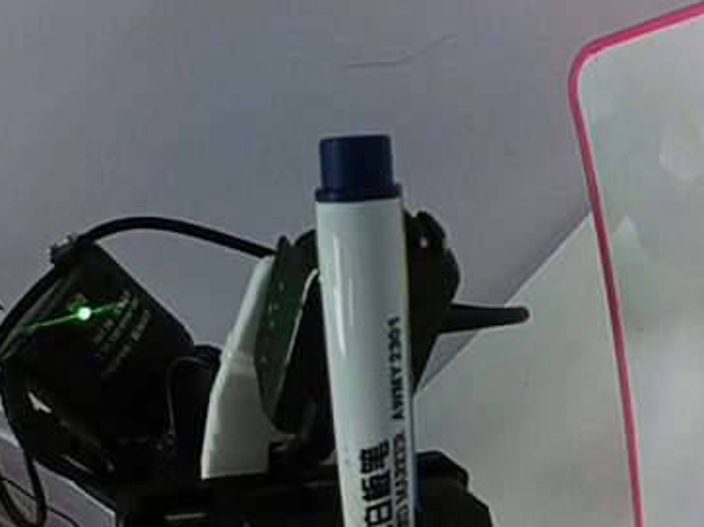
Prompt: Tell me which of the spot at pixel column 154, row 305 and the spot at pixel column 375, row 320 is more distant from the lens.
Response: The spot at pixel column 154, row 305

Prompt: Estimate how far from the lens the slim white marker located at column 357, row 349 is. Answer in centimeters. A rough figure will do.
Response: 8 centimetres

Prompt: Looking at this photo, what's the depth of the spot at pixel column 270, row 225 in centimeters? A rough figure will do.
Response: 66 centimetres

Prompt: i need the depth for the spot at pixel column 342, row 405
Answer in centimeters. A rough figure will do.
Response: 8 centimetres

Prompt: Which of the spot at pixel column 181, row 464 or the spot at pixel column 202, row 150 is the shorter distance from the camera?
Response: The spot at pixel column 181, row 464

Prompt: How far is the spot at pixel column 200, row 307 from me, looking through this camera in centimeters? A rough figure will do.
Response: 67 centimetres

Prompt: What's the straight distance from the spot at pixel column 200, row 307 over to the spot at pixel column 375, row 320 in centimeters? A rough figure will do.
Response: 61 centimetres

